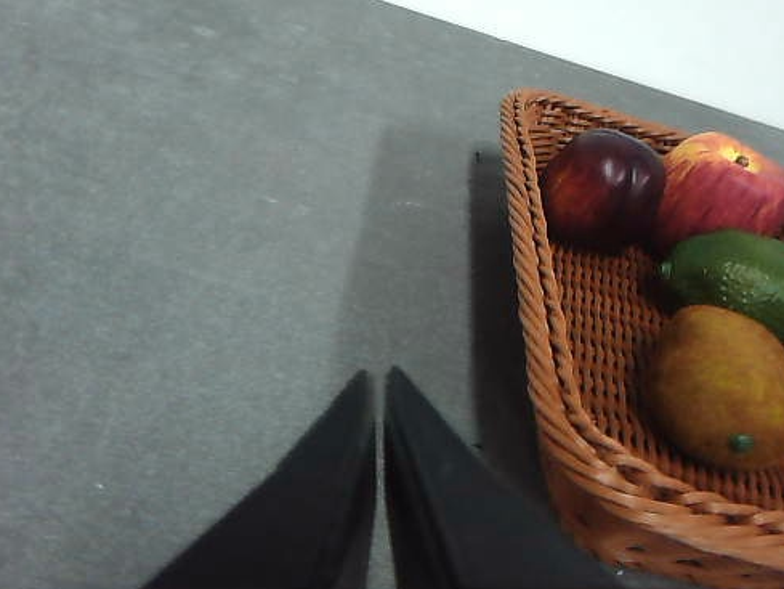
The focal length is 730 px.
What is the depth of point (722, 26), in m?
0.713
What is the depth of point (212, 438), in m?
0.246
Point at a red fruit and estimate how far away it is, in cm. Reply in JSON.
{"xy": [723, 186], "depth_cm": 37.3}
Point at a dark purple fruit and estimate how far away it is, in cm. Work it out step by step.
Location: (602, 186)
Opposite edges: (603, 129), (603, 249)
Apparent size = 249 - 129 = 120 px
Real size ≈ 6.3 cm
Depth = focal length × real size / apparent size = 730 × 6.3 / 120 = 38.3 cm
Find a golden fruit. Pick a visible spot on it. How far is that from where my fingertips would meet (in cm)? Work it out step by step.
Where the fingertips would meet: pixel (386, 391), depth ≈ 12.3 cm
Golden fruit: pixel (727, 385), depth ≈ 26.5 cm
Ahead = object depth - fingertip depth = 26.5 - 12.3 = 14.2 cm
Right of the fingertips ≈ 12.4 cm
Down from the fingertips ≈ 3.2 cm
Distance = √(ahead² + right² + down²) = √(14.2² + 12.4² + 3.2²) = 19.1 cm
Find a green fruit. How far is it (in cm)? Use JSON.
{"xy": [752, 284], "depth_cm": 33.5}
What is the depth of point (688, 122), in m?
0.681
